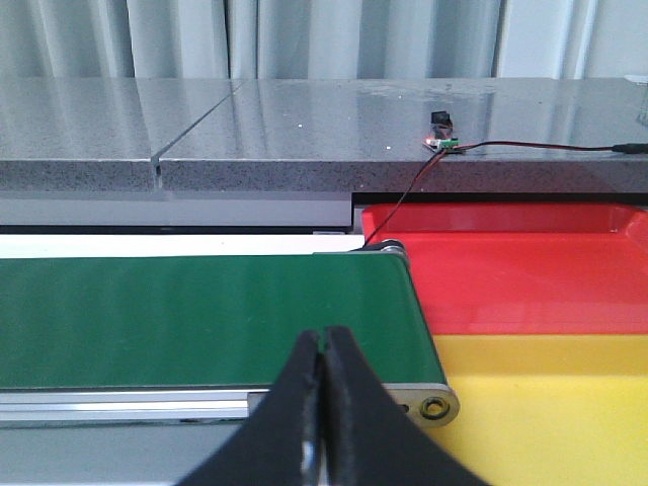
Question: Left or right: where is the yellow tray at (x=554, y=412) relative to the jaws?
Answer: right

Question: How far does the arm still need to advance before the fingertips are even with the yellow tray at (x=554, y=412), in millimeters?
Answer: 177 millimeters

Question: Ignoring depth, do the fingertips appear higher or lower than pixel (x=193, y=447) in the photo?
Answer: higher

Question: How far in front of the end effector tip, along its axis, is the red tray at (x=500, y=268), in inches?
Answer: 14.8 inches

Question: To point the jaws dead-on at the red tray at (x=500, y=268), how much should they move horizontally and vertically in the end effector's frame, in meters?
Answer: 0.181 meters to the right, 0.148 meters down

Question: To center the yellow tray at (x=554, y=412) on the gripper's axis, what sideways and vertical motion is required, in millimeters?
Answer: 153 millimeters to the right, 162 millimeters down

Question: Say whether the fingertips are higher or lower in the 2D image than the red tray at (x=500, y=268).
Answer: lower

